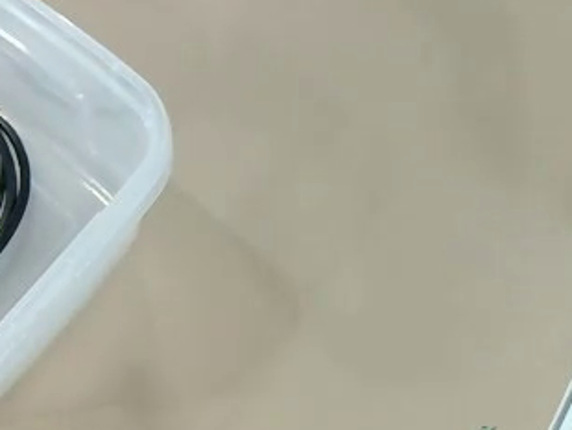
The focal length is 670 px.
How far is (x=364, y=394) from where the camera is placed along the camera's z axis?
0.377 m

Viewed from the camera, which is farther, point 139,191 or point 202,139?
point 202,139

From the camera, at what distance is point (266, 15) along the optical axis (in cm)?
47.2

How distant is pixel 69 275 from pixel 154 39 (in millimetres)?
237

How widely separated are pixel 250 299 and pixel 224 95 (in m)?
0.141

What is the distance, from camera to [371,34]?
0.481 m

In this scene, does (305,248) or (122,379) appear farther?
(305,248)

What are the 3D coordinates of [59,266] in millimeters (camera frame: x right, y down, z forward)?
(-92, 20, 260)

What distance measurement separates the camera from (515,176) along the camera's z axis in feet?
1.494

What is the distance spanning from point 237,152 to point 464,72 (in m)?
0.187

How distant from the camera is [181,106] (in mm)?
432

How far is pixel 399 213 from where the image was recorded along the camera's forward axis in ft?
1.402

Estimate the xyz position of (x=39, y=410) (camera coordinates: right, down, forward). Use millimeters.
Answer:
(-137, 107, 343)

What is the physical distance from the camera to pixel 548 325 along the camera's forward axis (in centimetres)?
41.6

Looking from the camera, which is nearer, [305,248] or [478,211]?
[305,248]

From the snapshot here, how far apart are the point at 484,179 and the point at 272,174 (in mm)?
148

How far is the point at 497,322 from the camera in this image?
410mm

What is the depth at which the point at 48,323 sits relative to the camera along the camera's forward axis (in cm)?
34.7

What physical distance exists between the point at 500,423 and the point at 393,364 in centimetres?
7.9

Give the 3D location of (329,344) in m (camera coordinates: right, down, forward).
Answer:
(0.026, 0.075, 0.385)

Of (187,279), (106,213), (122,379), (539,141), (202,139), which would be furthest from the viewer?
(539,141)

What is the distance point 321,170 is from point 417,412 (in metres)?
0.163

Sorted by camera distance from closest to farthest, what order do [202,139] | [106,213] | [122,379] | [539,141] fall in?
[106,213] → [122,379] → [202,139] → [539,141]
